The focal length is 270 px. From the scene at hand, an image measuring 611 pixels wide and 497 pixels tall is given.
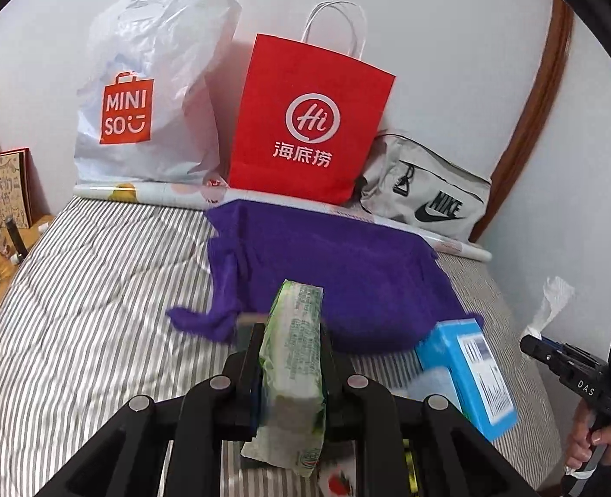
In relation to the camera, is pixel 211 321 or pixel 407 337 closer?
pixel 211 321

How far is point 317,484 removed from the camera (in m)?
0.159

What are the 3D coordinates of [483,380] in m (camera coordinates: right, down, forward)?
(0.202, 0.142, 0.220)

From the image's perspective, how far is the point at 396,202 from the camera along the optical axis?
1.575 ft

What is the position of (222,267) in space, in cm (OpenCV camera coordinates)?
(-8.9, 2.0, 27.4)

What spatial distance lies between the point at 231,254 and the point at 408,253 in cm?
29.9

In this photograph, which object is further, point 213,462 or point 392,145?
point 392,145

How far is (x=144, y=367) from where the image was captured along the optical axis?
0.191 meters

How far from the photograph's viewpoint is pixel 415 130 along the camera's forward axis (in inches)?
21.04

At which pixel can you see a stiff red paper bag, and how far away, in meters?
(308, 125), 0.388 meters

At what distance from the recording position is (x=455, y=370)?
0.231 meters

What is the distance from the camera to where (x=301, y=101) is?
362 millimetres

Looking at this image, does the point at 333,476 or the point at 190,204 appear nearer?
the point at 333,476

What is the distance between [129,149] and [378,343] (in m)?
0.406

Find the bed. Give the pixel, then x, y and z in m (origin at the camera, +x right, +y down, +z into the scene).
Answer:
(75, 292), at (-0.256, 0.046, 0.210)

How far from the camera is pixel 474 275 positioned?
0.514m

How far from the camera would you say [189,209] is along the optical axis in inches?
14.80

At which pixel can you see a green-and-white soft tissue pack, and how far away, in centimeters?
(296, 370), 8.1 centimeters

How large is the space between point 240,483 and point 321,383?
16.5 cm

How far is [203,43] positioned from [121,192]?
246 mm

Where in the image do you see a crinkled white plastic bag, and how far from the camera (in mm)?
(149,88), 253 mm
